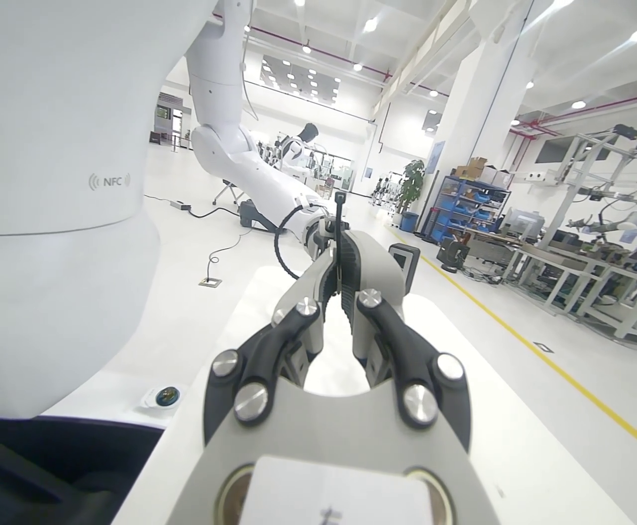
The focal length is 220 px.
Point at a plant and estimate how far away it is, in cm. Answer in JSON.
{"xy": [414, 170], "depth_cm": 540.4}
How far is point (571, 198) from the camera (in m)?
3.297
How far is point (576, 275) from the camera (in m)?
3.045
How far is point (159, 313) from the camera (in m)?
1.278
